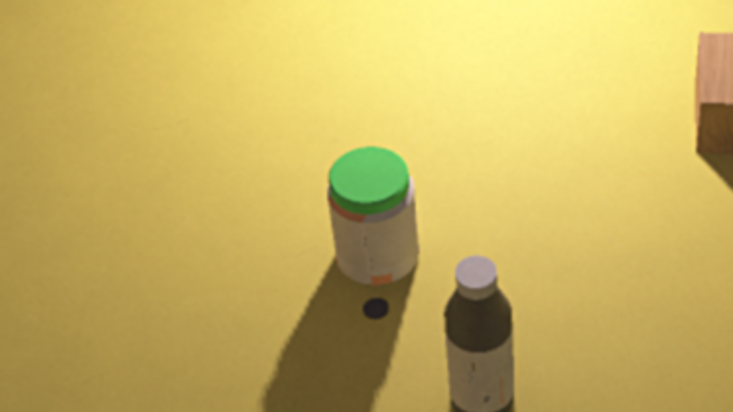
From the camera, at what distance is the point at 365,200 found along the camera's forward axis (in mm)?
1293

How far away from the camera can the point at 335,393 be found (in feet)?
4.256

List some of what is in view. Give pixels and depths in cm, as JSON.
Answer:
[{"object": "bottle", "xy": [479, 343], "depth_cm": 118.8}, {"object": "jar", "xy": [373, 215], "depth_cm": 130.2}, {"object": "block", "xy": [732, 93], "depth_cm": 139.5}]

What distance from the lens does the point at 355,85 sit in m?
1.531

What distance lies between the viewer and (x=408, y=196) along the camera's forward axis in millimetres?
1316

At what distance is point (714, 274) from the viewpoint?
1344 millimetres
